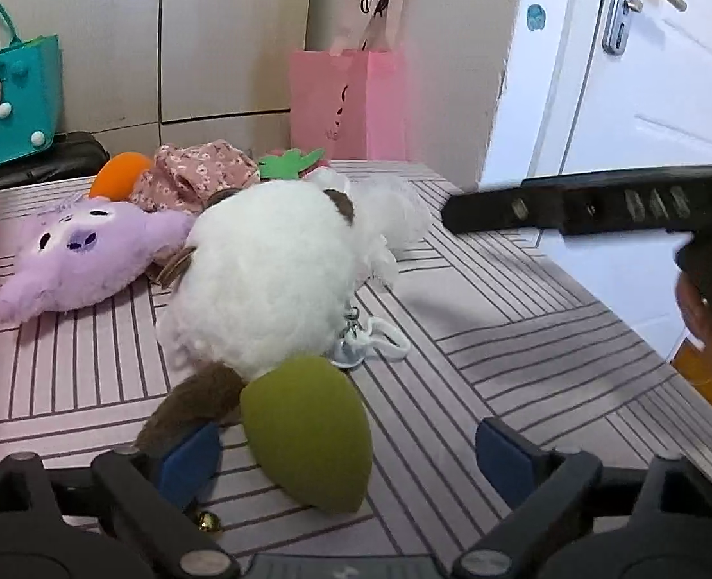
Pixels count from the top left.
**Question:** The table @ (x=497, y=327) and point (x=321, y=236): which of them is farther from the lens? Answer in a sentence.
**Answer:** Seen from the camera, of the table @ (x=497, y=327) and point (x=321, y=236) the further one is the table @ (x=497, y=327).

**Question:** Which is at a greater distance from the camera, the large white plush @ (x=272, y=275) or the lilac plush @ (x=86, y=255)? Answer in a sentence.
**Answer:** Checking the large white plush @ (x=272, y=275) against the lilac plush @ (x=86, y=255), the farther from the camera turns out to be the lilac plush.

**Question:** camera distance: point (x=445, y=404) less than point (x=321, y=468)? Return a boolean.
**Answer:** False

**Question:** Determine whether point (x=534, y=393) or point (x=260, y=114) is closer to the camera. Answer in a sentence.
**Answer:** Checking point (x=534, y=393) against point (x=260, y=114), the one with less depth is point (x=534, y=393).

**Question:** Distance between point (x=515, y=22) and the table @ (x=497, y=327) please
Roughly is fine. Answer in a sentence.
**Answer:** Measured in 3D, the distance from point (x=515, y=22) to the table @ (x=497, y=327) is 463 millimeters.

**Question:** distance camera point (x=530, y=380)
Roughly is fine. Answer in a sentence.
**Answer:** The photo places point (x=530, y=380) at a depth of 220 millimeters.

